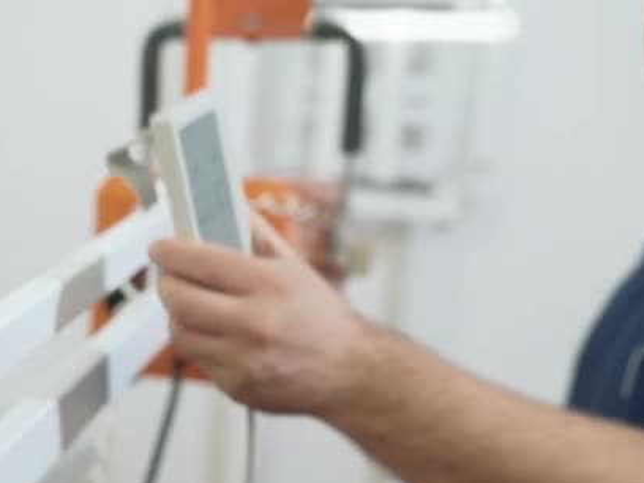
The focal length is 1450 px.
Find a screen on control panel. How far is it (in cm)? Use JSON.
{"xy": [210, 182], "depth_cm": 85.3}
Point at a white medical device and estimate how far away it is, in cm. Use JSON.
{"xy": [199, 174], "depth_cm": 83.7}
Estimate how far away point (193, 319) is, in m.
0.861
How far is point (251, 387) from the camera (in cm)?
87.2
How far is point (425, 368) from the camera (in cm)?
86.8
